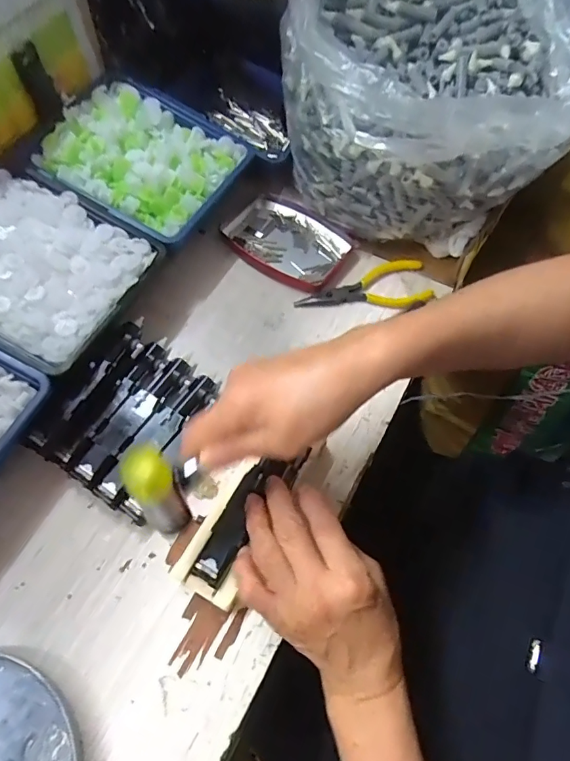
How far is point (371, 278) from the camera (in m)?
0.435
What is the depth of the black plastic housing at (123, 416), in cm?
37.2
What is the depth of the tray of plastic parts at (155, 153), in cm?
42.6
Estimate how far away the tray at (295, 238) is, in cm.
46.3
